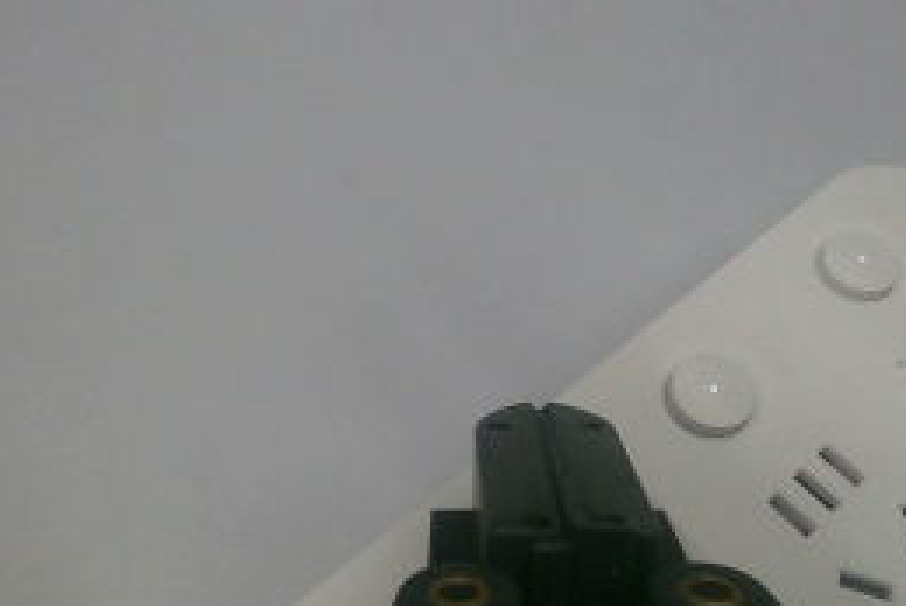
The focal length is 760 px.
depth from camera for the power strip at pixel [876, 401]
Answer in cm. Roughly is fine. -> About 13 cm
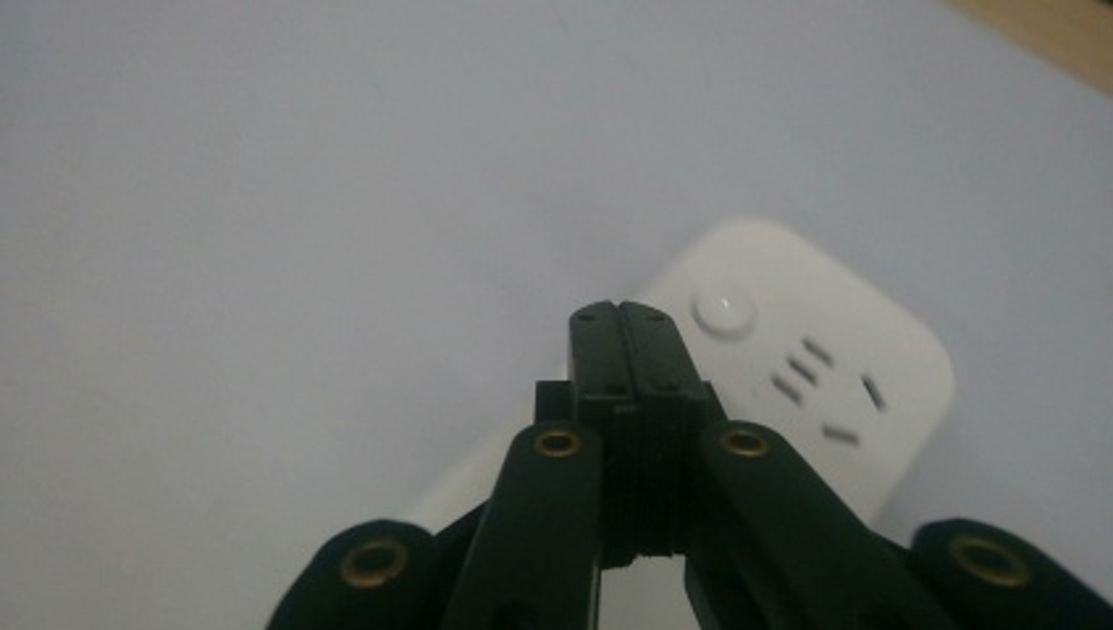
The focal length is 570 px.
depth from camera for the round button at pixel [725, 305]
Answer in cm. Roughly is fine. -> About 13 cm
